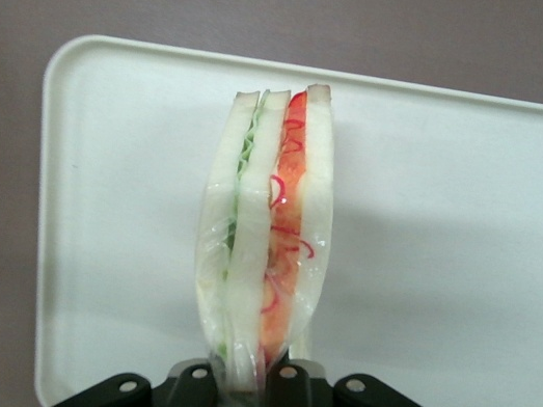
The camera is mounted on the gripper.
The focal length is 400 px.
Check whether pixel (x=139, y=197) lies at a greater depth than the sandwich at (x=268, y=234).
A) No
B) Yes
B
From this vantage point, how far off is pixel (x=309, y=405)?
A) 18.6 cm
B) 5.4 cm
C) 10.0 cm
C
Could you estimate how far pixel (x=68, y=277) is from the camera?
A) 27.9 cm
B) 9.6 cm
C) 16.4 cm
A
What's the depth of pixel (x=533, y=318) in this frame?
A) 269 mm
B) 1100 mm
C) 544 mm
A
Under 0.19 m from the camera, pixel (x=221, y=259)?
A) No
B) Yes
B
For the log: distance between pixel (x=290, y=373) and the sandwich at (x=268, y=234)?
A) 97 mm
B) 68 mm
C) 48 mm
C
